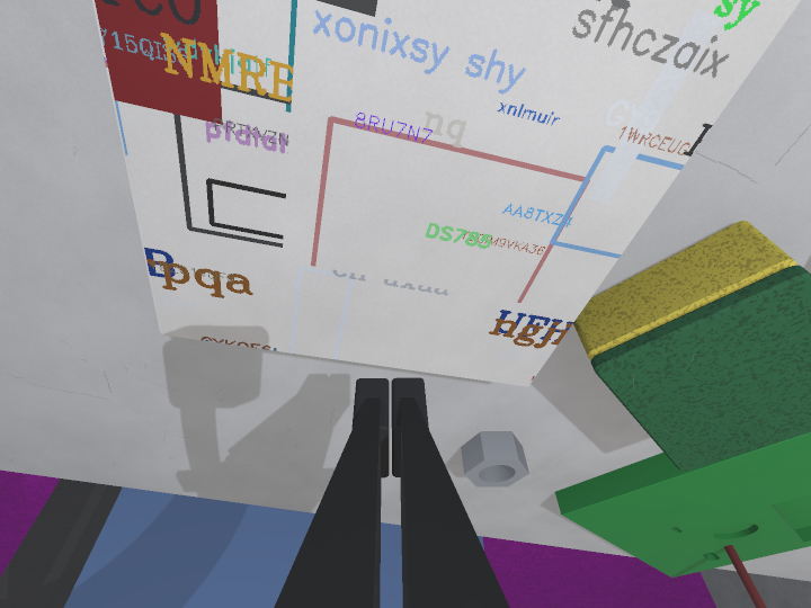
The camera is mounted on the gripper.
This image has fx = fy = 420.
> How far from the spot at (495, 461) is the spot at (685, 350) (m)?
approx. 0.117 m
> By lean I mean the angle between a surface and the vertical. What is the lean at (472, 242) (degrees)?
approx. 90°
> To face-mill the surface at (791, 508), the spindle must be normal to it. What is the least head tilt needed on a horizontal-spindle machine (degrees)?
approx. 90°
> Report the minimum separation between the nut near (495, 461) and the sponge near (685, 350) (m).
approx. 0.066 m
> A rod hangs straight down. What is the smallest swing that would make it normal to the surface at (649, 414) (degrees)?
approx. 0°
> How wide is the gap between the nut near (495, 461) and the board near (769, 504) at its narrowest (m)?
approx. 0.063 m
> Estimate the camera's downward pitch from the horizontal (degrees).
approx. 48°
